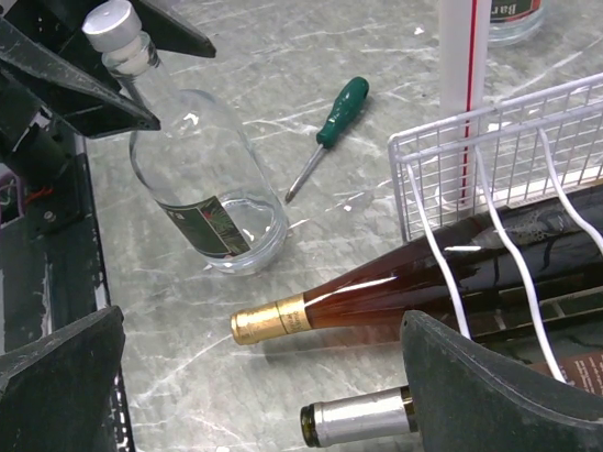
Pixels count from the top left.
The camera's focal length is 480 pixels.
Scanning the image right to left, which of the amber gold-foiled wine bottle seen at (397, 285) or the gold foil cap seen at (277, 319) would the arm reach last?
the gold foil cap
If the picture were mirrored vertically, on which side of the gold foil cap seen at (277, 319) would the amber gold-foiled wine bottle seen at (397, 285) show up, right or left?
right
